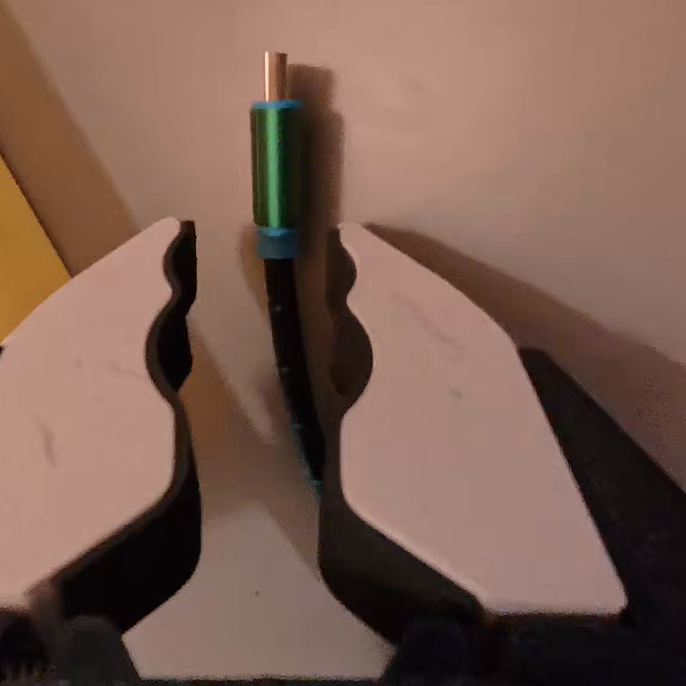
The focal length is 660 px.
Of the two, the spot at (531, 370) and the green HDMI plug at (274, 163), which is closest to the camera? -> the spot at (531, 370)
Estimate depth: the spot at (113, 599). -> about 6.8 centimetres
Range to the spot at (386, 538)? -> about 7.1 centimetres
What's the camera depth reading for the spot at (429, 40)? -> about 13.0 centimetres
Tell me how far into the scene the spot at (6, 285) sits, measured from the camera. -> about 15.2 centimetres
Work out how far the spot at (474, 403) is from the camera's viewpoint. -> about 8.7 centimetres
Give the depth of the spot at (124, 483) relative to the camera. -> about 7.2 centimetres
